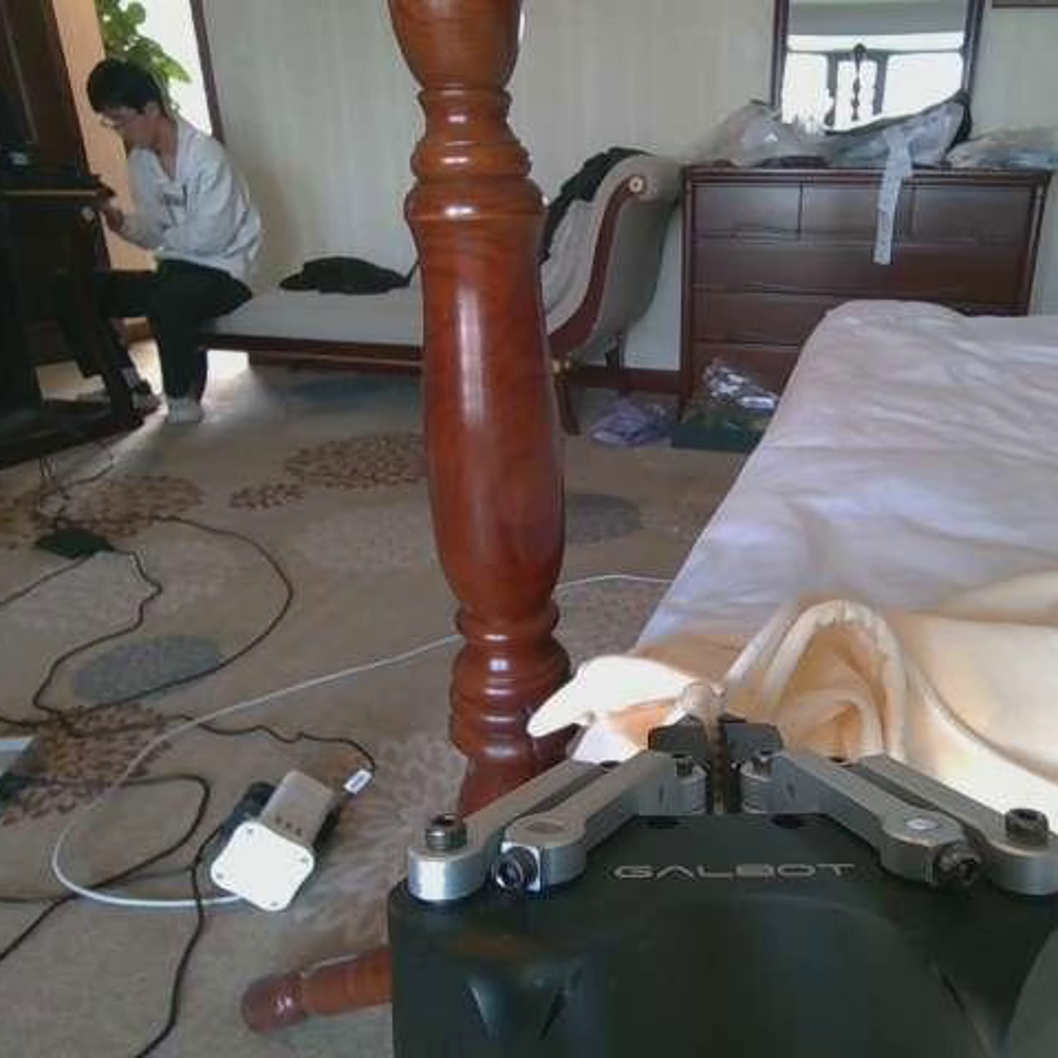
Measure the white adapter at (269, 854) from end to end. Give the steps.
Physical span: about 17.1 cm
Edges: (242, 898), (317, 781)
Apparent span = sqrt((317 - 242)^2 + (898 - 781)^2) = 139 px
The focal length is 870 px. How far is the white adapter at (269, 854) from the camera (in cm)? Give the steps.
Depth = focal length * physical span / apparent span = 870 * 17.1 / 139 = 107.0 cm
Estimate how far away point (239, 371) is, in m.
3.849
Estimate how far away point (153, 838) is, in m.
1.179
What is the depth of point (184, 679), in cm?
154.7
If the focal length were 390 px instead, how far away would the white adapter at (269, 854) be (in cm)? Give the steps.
Depth = focal length * physical span / apparent span = 390 * 17.1 / 139 = 48.0 cm
